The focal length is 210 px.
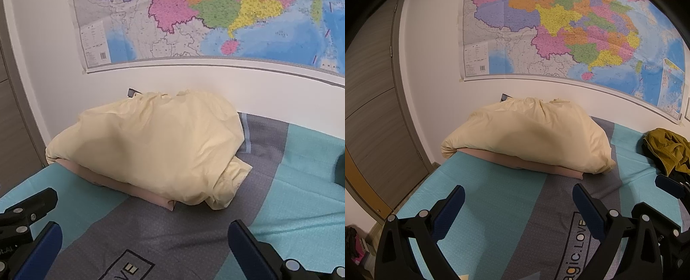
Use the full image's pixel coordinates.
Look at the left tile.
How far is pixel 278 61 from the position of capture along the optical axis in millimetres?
275

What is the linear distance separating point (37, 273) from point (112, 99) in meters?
0.550

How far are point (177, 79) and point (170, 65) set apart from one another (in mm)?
32

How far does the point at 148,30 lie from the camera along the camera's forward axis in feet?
1.266

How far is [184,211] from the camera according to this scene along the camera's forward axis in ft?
0.838

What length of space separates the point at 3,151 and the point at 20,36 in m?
0.736

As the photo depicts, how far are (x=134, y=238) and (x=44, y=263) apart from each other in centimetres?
16.3

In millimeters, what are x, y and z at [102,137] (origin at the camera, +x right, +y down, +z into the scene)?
(-104, -5, 300)

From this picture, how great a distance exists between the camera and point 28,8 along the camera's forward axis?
0.605 metres

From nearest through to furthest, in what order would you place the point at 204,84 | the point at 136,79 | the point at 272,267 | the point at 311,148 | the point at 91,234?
the point at 272,267
the point at 91,234
the point at 311,148
the point at 204,84
the point at 136,79

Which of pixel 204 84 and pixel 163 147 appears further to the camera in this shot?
pixel 204 84

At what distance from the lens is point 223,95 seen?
36.6 cm

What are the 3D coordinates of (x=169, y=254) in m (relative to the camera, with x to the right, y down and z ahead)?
(-0.001, 0.123, 0.200)

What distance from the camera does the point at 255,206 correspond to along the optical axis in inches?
9.84

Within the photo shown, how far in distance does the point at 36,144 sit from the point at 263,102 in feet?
4.406

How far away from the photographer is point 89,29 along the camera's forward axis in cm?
48.0

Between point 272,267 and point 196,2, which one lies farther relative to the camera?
point 196,2

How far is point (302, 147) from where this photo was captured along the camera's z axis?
309 millimetres

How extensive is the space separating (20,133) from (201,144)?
1.276 meters

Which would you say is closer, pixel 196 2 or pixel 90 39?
pixel 196 2

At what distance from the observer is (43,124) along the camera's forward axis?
3.596 feet

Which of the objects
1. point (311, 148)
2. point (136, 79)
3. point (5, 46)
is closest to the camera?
point (311, 148)

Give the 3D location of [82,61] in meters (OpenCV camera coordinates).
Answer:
(-0.269, -0.252, 0.569)
